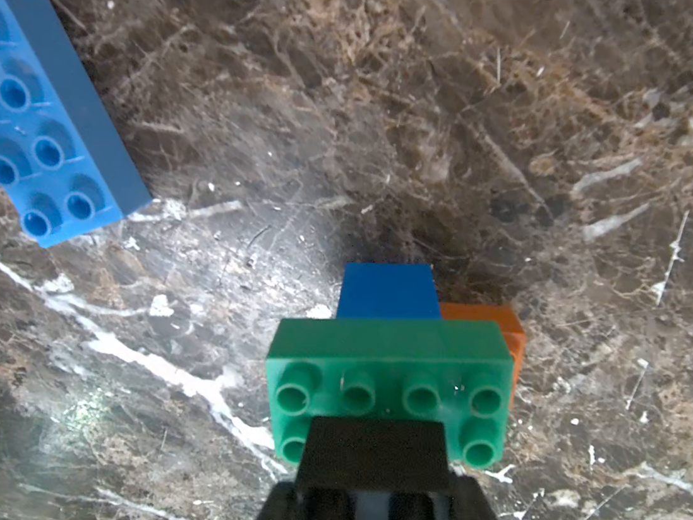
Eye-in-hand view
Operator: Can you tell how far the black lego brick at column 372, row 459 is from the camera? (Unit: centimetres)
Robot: about 9 centimetres
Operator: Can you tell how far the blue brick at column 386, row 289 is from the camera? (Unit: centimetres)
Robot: about 14 centimetres
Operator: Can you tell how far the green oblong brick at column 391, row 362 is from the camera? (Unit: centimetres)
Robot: about 11 centimetres
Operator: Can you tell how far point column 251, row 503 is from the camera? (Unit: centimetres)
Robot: about 21 centimetres
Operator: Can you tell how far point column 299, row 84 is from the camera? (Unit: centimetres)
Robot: about 14 centimetres
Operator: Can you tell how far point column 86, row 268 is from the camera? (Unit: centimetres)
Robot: about 17 centimetres
